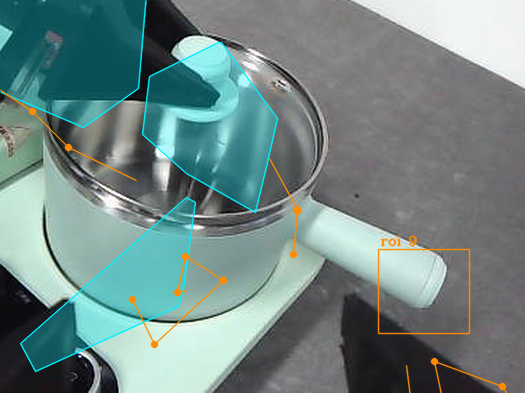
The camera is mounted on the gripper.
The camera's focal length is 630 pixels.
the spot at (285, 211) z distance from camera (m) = 0.322
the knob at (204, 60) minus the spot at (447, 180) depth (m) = -0.268
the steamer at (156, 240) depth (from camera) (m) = 0.300
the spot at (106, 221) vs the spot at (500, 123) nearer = spot at (106, 221)
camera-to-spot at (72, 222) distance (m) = 0.318
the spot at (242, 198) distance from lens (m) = 0.389
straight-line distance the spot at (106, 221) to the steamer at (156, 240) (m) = 0.026
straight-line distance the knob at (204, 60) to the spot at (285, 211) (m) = 0.088
